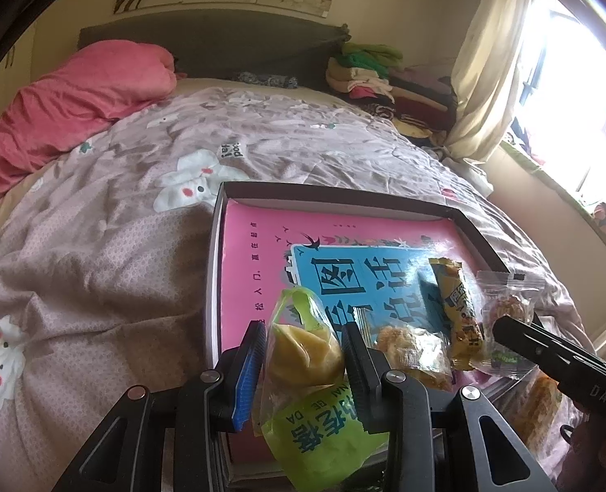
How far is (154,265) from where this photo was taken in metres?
0.151

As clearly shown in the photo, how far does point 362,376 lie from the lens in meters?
0.078

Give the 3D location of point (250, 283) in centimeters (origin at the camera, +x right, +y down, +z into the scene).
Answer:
(-3.7, 2.7, 17.8)

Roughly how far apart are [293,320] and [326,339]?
19 millimetres

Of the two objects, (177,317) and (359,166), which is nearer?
(177,317)

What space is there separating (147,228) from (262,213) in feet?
0.351

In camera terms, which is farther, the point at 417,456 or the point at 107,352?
the point at 107,352

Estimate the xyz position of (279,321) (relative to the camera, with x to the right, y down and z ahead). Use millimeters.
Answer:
(-11, 35, 114)

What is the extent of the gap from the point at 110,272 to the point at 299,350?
133 millimetres

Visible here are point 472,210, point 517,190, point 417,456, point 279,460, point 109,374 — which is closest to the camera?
point 417,456

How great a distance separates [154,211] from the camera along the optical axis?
199 mm

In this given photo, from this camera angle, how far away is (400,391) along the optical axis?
6.6 centimetres

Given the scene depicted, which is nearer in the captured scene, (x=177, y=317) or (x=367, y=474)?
(x=367, y=474)

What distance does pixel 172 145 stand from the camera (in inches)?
12.87

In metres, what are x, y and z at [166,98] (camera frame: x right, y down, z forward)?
(-0.424, -0.472, 0.612)

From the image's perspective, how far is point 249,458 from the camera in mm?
92

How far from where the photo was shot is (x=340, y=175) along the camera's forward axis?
0.377 m

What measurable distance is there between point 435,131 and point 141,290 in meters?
1.967

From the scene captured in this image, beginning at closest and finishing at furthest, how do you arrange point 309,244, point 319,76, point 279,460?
point 279,460 → point 309,244 → point 319,76

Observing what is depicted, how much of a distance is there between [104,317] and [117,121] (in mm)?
557

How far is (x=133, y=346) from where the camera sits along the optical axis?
0.401 ft

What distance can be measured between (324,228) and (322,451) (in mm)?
196

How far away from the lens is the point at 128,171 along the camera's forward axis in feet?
0.835
